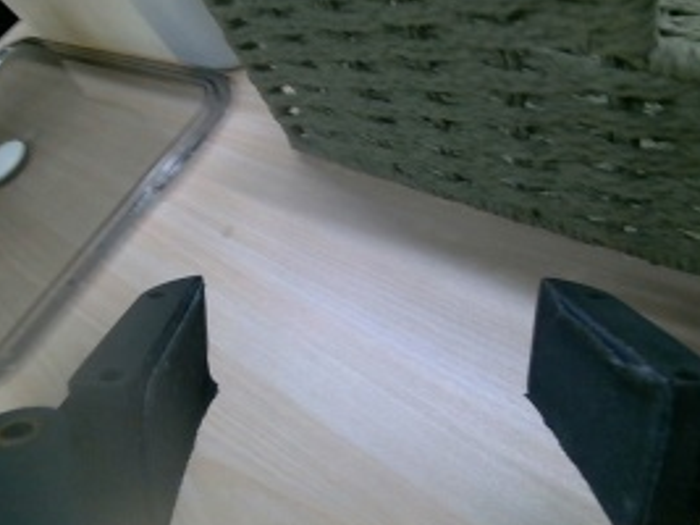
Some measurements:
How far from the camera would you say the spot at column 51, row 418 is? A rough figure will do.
7 cm
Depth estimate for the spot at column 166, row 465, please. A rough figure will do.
8 cm
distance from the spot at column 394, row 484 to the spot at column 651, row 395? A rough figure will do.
11 cm
